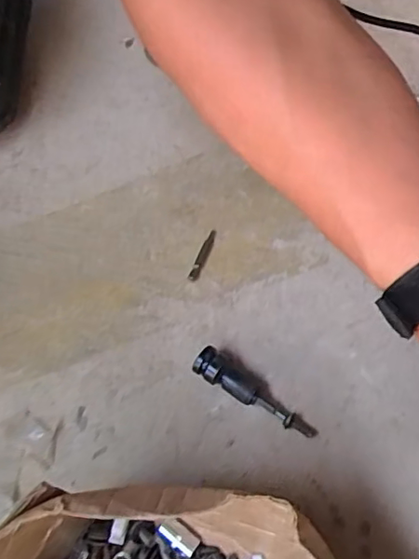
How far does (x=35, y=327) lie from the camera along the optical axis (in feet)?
1.46

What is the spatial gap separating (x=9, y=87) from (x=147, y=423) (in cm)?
35.1

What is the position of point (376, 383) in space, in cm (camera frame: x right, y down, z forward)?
(12.0, 7.4, 39.0)

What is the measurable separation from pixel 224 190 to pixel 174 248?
0.07 meters

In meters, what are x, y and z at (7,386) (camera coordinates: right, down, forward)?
(-0.146, 0.077, 0.428)

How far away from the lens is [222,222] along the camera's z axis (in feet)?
1.56

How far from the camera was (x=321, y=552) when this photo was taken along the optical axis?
265mm

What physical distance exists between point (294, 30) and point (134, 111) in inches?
13.23

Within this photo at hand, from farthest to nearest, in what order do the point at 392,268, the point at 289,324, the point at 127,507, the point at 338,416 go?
the point at 289,324 → the point at 338,416 → the point at 127,507 → the point at 392,268

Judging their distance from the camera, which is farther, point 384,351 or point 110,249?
point 110,249

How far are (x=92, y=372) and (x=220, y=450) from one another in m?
0.11

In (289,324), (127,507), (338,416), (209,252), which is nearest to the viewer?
(127,507)

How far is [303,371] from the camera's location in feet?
1.31

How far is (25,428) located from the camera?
1.340 ft

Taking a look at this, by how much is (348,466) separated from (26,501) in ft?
0.65

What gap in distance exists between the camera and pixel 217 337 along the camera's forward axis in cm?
42.3

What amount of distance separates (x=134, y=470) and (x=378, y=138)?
271mm

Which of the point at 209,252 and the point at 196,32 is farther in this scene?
the point at 209,252

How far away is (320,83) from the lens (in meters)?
0.24

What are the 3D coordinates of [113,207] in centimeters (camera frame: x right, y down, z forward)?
(-8.3, -6.4, 49.5)

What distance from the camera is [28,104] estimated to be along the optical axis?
58.7 cm

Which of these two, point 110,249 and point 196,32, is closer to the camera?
point 196,32

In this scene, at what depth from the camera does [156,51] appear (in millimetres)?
269
